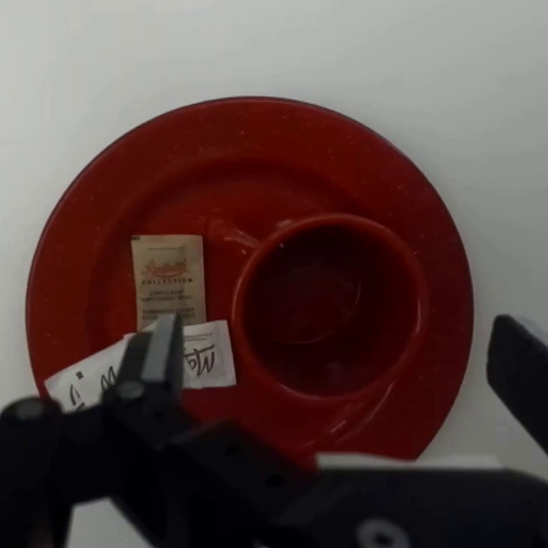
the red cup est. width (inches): 4
